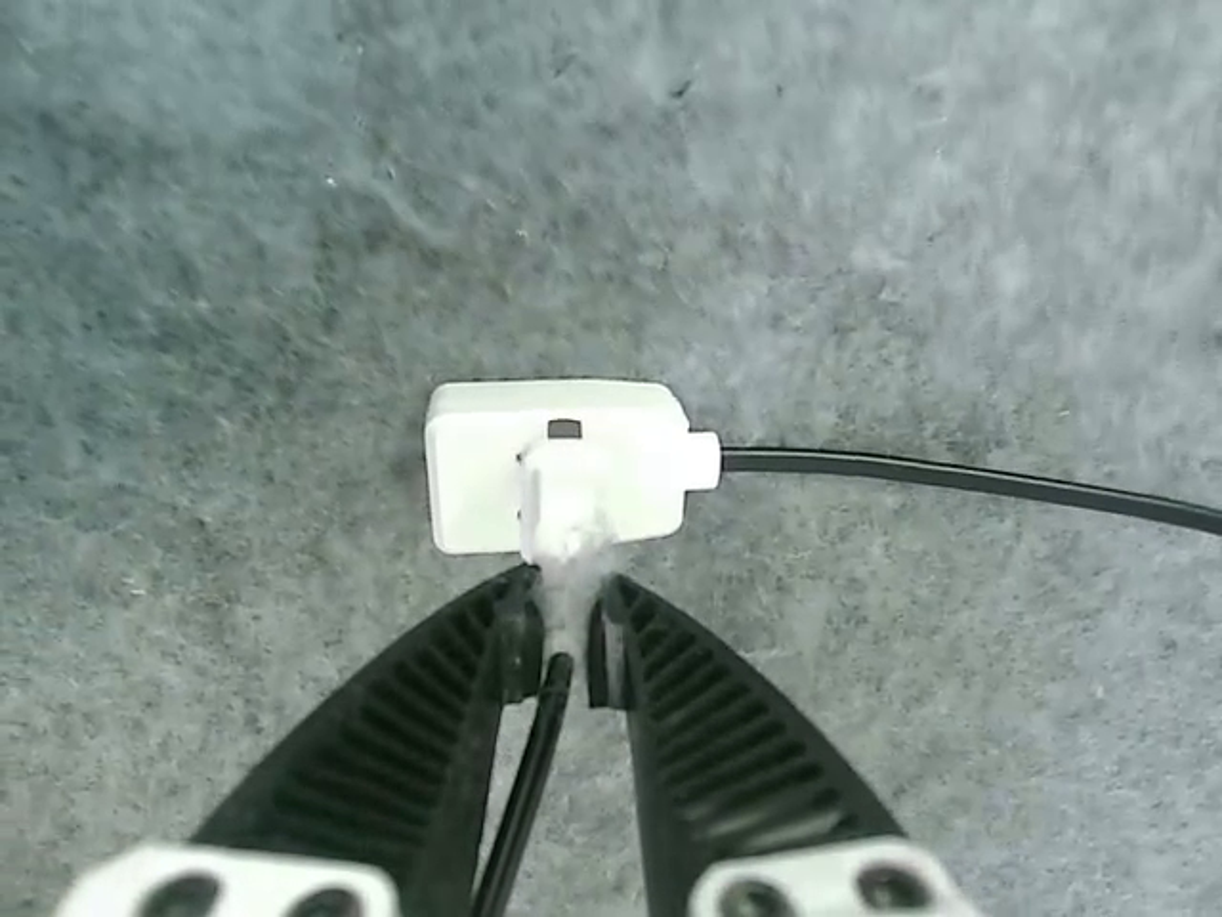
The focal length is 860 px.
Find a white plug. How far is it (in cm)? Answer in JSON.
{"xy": [545, 467], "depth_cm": 14.4}
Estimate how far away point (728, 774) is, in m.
0.093
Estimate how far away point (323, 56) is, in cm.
14.7
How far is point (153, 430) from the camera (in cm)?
17.5
